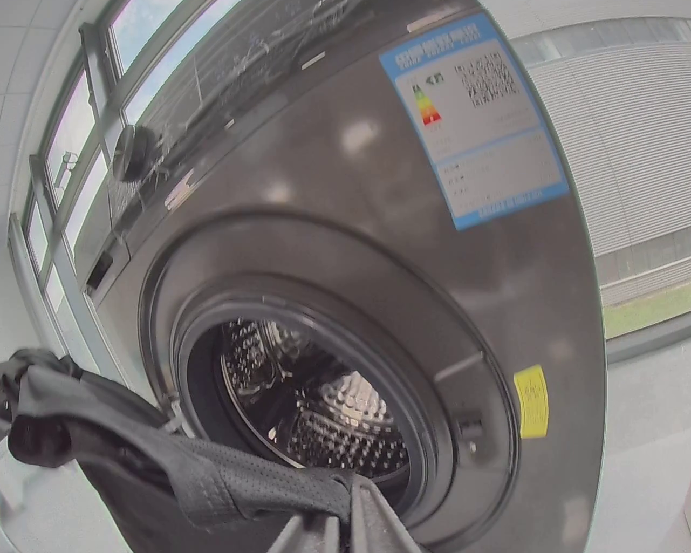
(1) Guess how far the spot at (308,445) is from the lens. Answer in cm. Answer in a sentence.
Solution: The z-distance from the camera to the spot at (308,445) is 44.2cm.
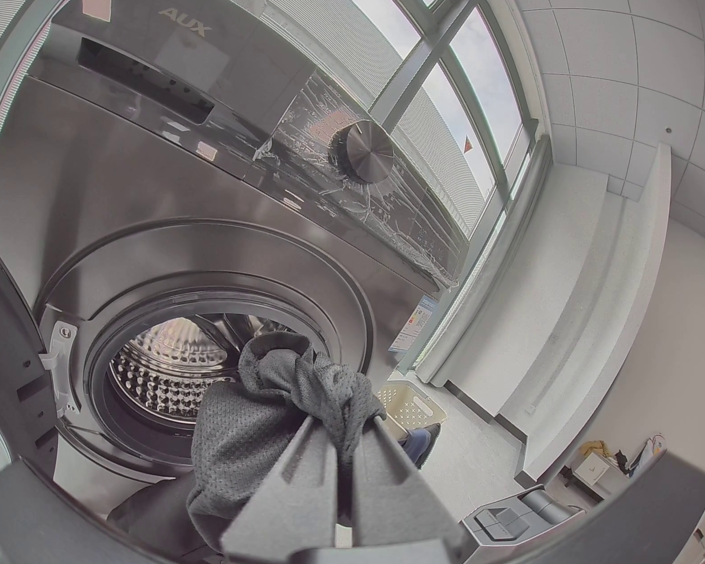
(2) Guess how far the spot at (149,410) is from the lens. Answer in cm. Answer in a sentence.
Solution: The z-distance from the camera to the spot at (149,410) is 26.1cm.
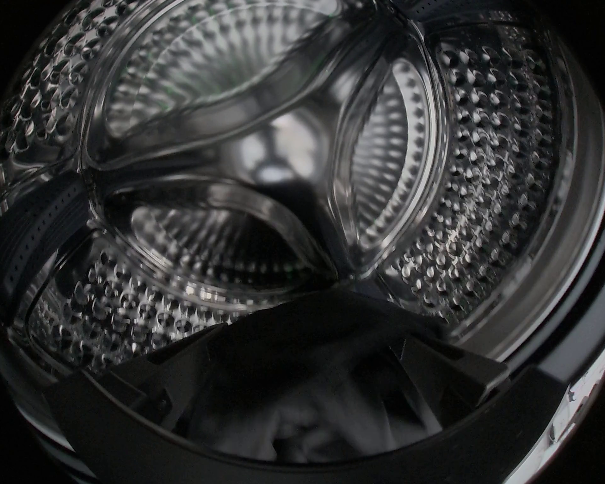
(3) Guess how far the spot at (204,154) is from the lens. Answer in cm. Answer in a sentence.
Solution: The z-distance from the camera to the spot at (204,154) is 11.9cm.
